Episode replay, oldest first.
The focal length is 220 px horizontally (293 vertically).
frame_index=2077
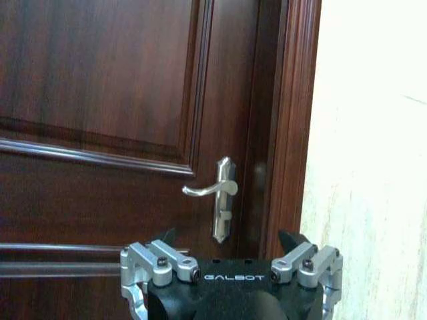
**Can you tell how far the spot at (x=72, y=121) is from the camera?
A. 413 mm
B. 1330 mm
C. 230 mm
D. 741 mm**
A

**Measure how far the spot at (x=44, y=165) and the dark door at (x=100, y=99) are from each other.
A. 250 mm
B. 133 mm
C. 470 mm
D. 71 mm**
B

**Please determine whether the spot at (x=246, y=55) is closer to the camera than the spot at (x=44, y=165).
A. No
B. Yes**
A

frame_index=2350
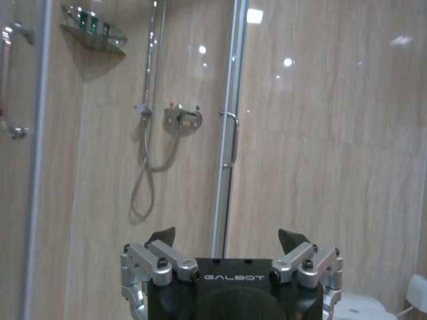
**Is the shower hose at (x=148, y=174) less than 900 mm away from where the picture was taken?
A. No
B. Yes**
A

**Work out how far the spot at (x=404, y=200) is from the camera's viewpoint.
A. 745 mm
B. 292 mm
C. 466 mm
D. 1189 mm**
D

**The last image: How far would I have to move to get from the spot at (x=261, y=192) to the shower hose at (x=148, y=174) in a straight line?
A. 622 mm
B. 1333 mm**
A

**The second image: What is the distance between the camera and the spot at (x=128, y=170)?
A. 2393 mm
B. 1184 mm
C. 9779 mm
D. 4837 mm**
B

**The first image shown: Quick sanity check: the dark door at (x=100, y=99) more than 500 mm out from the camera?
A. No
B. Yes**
A

